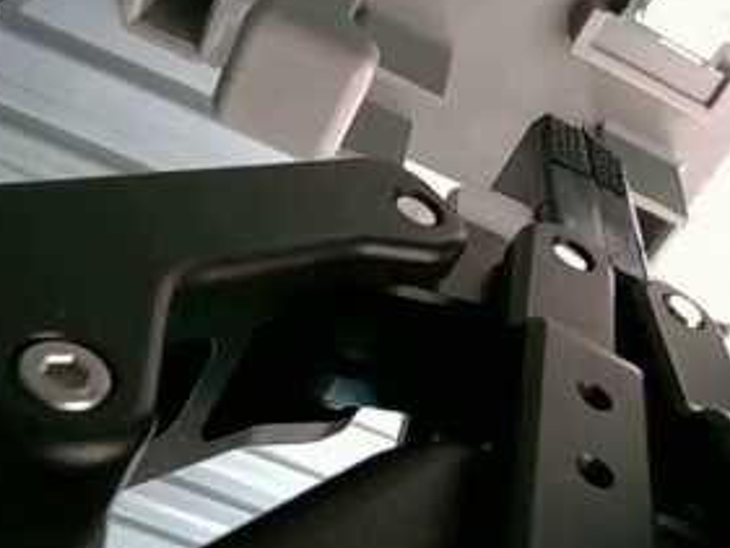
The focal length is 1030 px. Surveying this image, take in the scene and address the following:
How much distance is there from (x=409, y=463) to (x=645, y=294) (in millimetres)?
52

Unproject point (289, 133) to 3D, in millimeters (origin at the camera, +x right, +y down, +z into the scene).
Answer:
(-16, -31, 232)

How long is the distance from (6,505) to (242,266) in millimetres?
31

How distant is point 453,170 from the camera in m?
0.389

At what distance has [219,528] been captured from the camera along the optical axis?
52.8 centimetres

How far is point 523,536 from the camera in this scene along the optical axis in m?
0.073

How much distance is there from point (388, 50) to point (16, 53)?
0.481 ft

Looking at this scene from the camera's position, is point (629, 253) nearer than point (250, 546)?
No

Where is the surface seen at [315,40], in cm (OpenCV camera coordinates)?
(-1.0, -5.0, 22.1)

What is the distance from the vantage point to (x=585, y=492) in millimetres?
81

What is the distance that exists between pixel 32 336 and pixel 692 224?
0.352 meters

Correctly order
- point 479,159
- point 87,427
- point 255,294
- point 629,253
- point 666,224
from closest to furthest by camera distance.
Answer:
1. point 87,427
2. point 255,294
3. point 629,253
4. point 666,224
5. point 479,159

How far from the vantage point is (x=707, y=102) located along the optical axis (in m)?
0.347

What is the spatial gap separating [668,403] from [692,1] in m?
0.251

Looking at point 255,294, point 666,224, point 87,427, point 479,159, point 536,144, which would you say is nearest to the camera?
point 87,427

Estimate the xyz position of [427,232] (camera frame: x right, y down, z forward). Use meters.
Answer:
(0.007, -0.005, 0.113)

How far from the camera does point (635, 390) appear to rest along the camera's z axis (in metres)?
0.098

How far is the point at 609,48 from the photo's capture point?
343 millimetres

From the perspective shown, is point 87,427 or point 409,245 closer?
point 87,427

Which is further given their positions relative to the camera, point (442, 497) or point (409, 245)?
point (409, 245)

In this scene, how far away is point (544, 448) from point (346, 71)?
0.152m

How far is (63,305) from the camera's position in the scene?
0.082 metres

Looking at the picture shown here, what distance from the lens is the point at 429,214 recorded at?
0.386 ft
